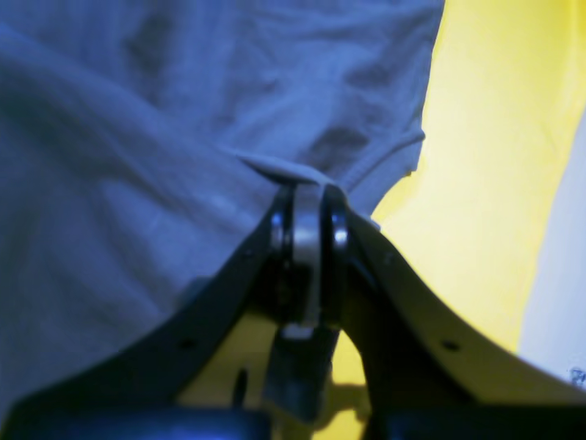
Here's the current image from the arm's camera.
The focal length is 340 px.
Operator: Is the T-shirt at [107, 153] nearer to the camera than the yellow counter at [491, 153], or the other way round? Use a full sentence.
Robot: Between the T-shirt at [107, 153] and the yellow counter at [491, 153], the nearer to the camera turns out to be the T-shirt.
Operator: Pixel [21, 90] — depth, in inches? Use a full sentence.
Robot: From where the picture was taken, pixel [21, 90] is about 5.3 inches away.
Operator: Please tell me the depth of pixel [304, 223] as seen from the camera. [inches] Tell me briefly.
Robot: The camera sees pixel [304, 223] at a depth of 3.7 inches.
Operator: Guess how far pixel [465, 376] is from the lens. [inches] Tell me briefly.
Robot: The distance between the lens and pixel [465, 376] is 1.9 inches.
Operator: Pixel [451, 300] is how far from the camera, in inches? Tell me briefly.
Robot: The camera sees pixel [451, 300] at a depth of 9.2 inches.
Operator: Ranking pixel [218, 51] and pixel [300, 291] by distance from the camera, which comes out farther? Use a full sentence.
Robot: When pixel [218, 51] and pixel [300, 291] are compared by camera distance, the farther is pixel [218, 51].
